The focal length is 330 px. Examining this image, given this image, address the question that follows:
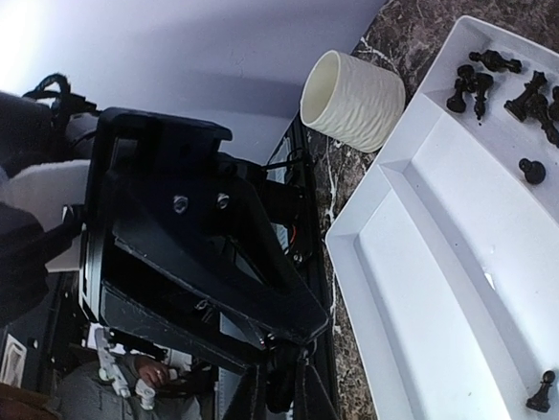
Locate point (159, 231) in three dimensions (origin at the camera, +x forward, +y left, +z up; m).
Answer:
(0.097, 0.037, -0.007)

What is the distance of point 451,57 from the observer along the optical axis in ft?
0.764

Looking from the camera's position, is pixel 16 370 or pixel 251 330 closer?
pixel 251 330

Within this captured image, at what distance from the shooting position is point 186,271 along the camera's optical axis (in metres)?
0.097

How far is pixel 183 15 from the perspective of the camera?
17.56 inches

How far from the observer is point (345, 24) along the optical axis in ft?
1.541

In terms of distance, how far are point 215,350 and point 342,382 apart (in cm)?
27.1

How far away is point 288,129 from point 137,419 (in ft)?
3.139

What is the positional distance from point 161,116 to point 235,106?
0.507 m

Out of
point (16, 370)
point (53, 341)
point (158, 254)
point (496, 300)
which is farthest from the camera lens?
point (53, 341)

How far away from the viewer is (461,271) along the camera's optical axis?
0.703 ft

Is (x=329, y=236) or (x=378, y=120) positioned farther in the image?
(x=329, y=236)

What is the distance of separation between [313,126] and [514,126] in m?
0.199

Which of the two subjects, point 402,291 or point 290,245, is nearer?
point 402,291

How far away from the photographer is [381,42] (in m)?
0.389

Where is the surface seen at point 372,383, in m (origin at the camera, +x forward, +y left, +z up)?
(0.231, -0.075, -0.138)

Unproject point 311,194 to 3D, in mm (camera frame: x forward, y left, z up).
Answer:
(490, -48, 24)

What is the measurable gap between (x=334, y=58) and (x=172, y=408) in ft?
3.453

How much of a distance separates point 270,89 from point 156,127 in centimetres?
49.4

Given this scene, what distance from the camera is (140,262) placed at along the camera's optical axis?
0.387 feet

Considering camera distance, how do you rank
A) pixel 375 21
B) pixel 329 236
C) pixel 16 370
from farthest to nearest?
pixel 16 370
pixel 375 21
pixel 329 236

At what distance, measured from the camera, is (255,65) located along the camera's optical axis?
0.534m

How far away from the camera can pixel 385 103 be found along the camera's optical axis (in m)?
0.311
